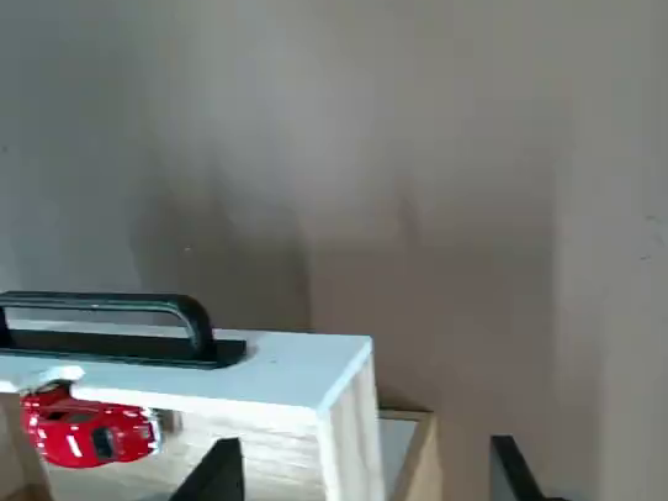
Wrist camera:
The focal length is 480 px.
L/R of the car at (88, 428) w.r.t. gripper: left
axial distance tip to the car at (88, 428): 10 cm
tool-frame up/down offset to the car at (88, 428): down by 4 cm
